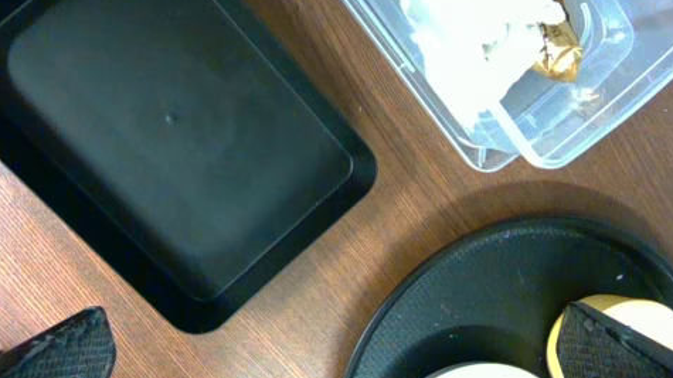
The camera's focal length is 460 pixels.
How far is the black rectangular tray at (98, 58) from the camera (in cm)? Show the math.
Real span ≈ 19.6 cm
Opposite edges: (42, 198), (250, 12)
Span in pixels = √((250 - 42)² + (198 - 12)²) = 279 px
Distance = focal length · real span / span in pixels = 460 · 19.6 / 279 = 32.3 cm
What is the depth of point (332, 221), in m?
0.350
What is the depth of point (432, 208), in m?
0.389
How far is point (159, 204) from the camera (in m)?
0.349
